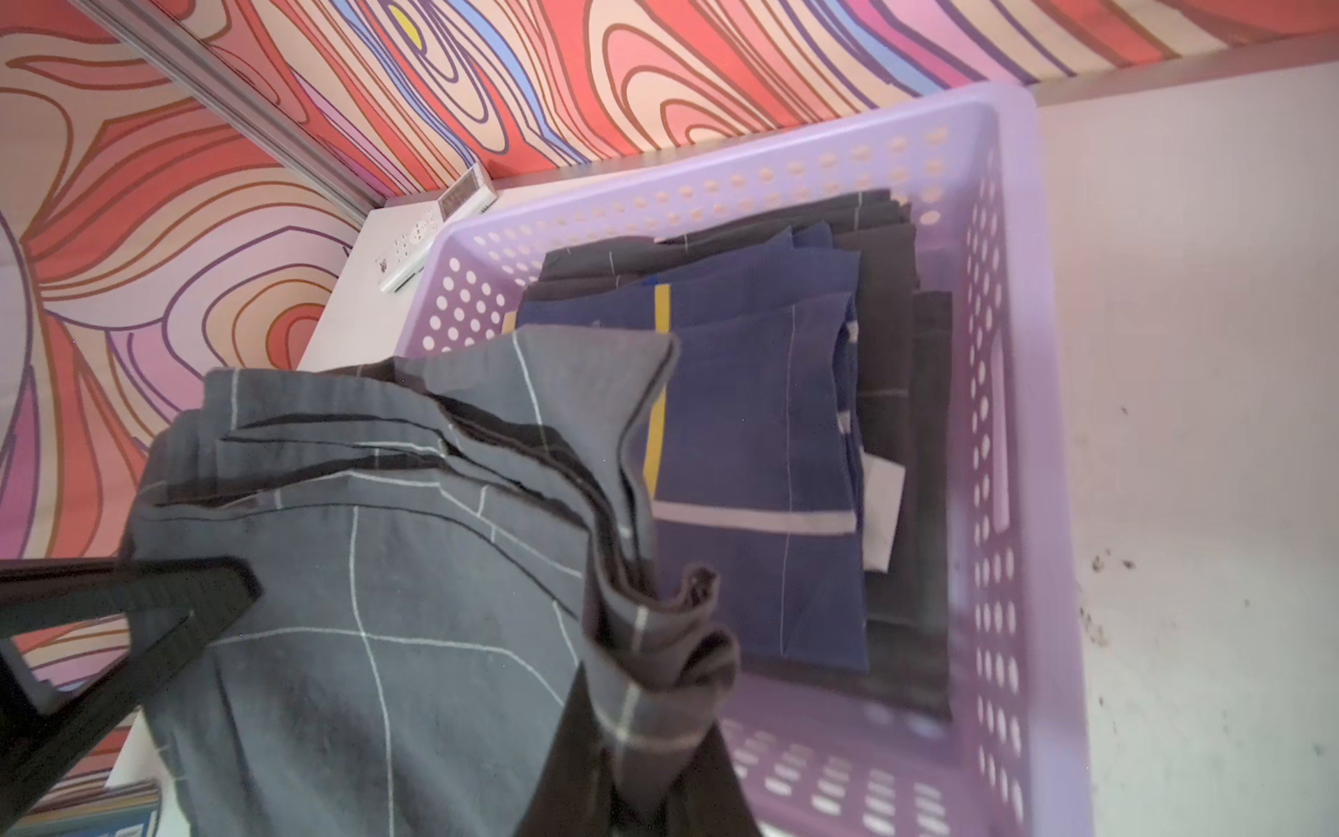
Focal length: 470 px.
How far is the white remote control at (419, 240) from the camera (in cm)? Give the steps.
Real size ≈ 15.8 cm
Edge pixels: (378, 280), (488, 176)
Apparent size = √((488 − 378)² + (280 − 176)²) = 151 px
Depth = focal length × real size ÷ apparent size = 470 × 15.8 ÷ 151 = 49.2 cm
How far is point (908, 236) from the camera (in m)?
0.21
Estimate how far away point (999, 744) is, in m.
0.15
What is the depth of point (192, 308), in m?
0.50
